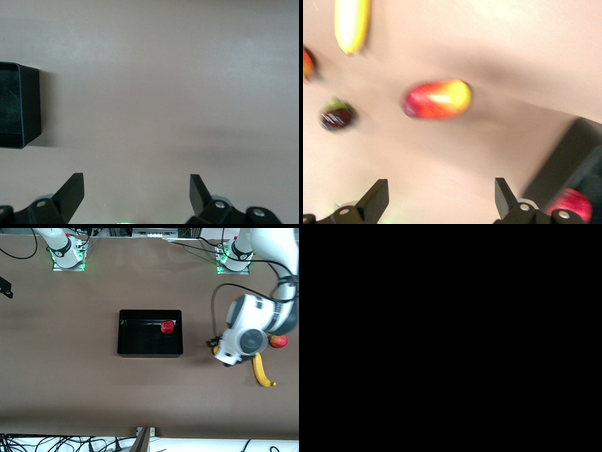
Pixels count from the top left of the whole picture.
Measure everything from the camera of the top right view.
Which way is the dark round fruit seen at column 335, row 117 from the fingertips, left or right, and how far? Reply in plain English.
The left-right offset of the dark round fruit seen at column 335, row 117 with respect to the end effector is 227 mm to the left.
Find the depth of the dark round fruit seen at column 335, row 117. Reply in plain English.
The dark round fruit seen at column 335, row 117 has a depth from the camera of 361 mm.
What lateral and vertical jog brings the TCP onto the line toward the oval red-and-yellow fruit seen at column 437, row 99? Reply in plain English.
Aiming the tool tip at the oval red-and-yellow fruit seen at column 437, row 99 without moving forward requires 16 mm to the left and 75 mm up.
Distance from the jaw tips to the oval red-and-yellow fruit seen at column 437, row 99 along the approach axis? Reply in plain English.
The along-axis distance from the fingertips to the oval red-and-yellow fruit seen at column 437, row 99 works out to 129 mm.
